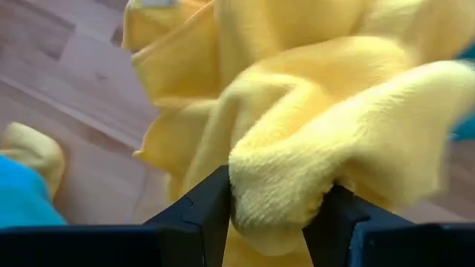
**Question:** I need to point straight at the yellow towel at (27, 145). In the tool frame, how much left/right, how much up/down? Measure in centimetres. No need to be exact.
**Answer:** 22 to the left; 4 down

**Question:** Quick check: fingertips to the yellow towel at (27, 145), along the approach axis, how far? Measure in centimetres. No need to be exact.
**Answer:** 12

